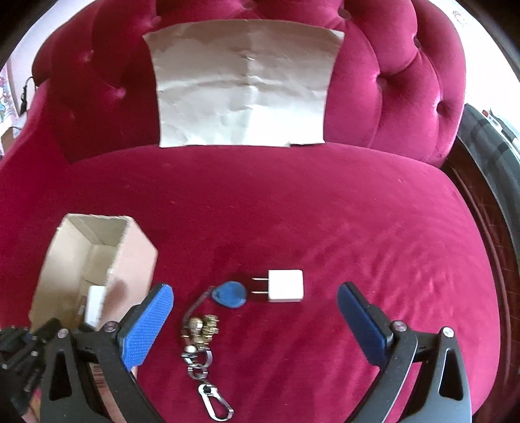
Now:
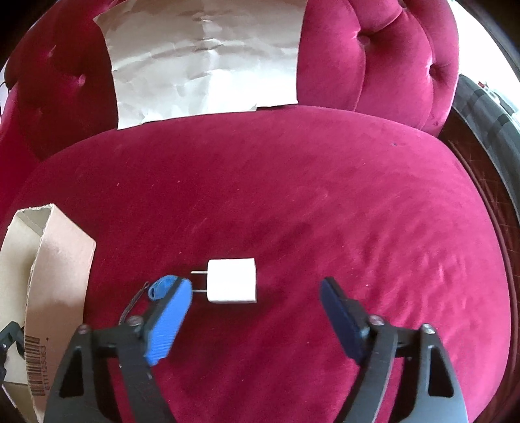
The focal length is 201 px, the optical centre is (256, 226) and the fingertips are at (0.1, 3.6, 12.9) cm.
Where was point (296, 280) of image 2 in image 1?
[325, 287]
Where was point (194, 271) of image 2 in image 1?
[256, 278]
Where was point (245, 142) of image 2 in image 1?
[285, 177]
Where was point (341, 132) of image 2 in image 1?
[359, 171]
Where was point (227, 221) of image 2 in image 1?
[276, 241]
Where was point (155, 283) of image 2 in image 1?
[220, 287]
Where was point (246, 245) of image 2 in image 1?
[291, 260]
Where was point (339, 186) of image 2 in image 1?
[357, 218]
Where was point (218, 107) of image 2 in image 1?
[256, 139]
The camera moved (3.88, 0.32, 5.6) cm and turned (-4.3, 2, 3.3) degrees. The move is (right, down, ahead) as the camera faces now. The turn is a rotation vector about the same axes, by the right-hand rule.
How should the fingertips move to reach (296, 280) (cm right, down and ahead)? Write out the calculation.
Match in image 1: (325, 287)
Lens distortion: too large to triangulate
Depth by eye ≈ 14.2 cm
Right of the camera ≈ 2.9 cm
Down from the camera ≈ 4.0 cm
Offset = (right, down, depth) - fingertips = (2.9, 4.0, 14.2) - (0.1, 3.6, 12.9) = (2.8, 0.4, 1.3) cm
Would closing now pinch that exact spot? maybe
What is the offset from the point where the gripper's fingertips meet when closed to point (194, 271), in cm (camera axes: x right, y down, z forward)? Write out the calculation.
Match in image 1: (256, 278)
Lens distortion: small
With the camera's turn undone = (256, 278) rotated by (4.3, -2, -3.3) degrees = (252, 262)
Parallax in x = 252 - 194 = 58 px
Pixels from centre = 252 - 256 = -4 px
Depth = (focal length × move right - pixels from centre × move ahead) / parallax = (201 × 3.88 - (-4) × 5.6) / 58 = (779.88 - (-22.4)) / 58 = 802.28 / 58 = 13.8 cm
Right of the camera ≈ -4.5 cm
Down from the camera ≈ 3.3 cm
Offset = (right, down, depth) - fingertips = (-4.5, 3.3, 13.8) - (0.1, 3.6, 12.9) = (-4.6, -0.3, 0.9) cm
Would closing now pinch that exact spot? maybe
